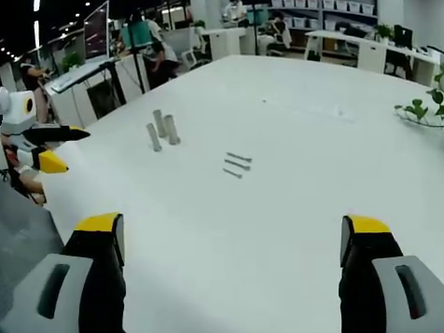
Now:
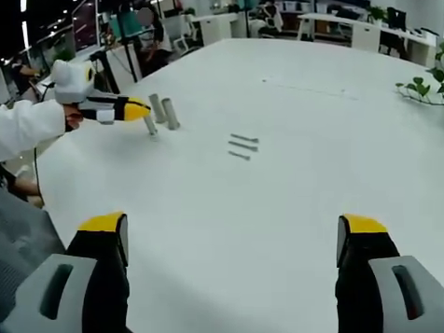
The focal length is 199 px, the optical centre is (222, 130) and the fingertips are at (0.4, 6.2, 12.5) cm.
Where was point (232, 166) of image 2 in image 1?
[226, 183]
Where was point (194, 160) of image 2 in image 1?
[190, 175]
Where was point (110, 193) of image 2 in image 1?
[111, 198]
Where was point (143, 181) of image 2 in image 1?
[141, 190]
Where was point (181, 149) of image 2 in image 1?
[180, 164]
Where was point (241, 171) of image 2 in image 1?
[234, 188]
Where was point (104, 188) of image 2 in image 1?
[106, 194]
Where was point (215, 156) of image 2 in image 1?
[210, 172]
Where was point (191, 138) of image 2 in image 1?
[190, 153]
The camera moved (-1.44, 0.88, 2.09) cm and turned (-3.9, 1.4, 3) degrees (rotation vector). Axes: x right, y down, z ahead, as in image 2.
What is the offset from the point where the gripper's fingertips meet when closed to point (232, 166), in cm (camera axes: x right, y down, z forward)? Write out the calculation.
Match in image 1: (226, 183)
Lens distortion: small
Corrected for the turn = (226, 183) rotated by (3.9, -1.4, -3) degrees = (223, 169)
Parallax in x = 223 - 232 = -9 px, too small to triangulate
Estimated depth ≈ 29.6 cm
Right of the camera = (x - centre x) · depth / focal length = (232 - 222) · 29.6 / 199 = 1.5 cm
Down from the camera = (y - centre y) · depth / focal length = (166 - 130) · 29.6 / 199 = 5.4 cm
From the fingertips = (right, down, depth) - fingertips = (1.5, 5.4, 29.6) - (0.4, 6.2, 12.5) = (1.1, -0.8, 17.1) cm
If I closed now, would that point be between the fingertips? no
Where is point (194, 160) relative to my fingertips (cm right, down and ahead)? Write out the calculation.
Match in image 1: (190, 175)
Lens distortion: small
Corrected for the turn = (190, 175) rotated by (3.9, -1.4, -3) degrees = (187, 163)
Parallax in x = 187 - 194 = -7 px, too small to triangulate
Estimated depth ≈ 31.8 cm
Right of the camera ≈ -4.6 cm
Down from the camera ≈ 4.9 cm
From the fingertips = (right, down, depth) - fingertips = (-4.6, 4.9, 31.8) - (0.4, 6.2, 12.5) = (-5.0, -1.3, 19.3) cm
If I closed now, would that point be between the fingertips? no
